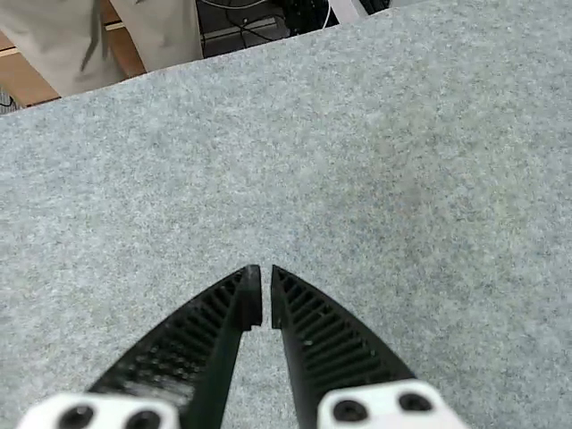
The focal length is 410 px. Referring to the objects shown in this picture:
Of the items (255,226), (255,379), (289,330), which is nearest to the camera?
(289,330)

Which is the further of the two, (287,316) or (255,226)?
(255,226)

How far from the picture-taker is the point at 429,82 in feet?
1.168

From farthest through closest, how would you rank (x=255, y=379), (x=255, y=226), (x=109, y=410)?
(x=255, y=226)
(x=255, y=379)
(x=109, y=410)

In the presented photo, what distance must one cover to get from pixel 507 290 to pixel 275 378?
0.179 meters

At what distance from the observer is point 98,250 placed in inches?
12.61

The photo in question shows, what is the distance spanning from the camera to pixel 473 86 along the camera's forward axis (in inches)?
13.76

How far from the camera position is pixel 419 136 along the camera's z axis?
341 millimetres

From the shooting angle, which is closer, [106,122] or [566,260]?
[566,260]

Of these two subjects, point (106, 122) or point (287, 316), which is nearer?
point (287, 316)

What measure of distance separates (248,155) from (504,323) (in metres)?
0.231

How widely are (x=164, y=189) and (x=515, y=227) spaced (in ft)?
0.912

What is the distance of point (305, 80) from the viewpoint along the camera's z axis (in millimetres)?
368

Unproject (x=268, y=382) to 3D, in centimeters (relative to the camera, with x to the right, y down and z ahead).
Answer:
(-0.5, 11.9, 28.2)

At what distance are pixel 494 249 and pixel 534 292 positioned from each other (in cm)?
3.9

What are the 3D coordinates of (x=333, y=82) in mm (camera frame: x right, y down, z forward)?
(53, -114, 365)

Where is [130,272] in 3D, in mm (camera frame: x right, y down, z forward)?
(-111, 48, 313)

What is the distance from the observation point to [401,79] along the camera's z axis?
1.181 feet

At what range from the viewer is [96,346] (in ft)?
0.967

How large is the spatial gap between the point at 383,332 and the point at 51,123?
331mm

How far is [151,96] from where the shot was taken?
37.0 centimetres

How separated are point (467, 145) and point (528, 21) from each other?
0.479ft

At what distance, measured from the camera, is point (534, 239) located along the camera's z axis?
0.310 metres
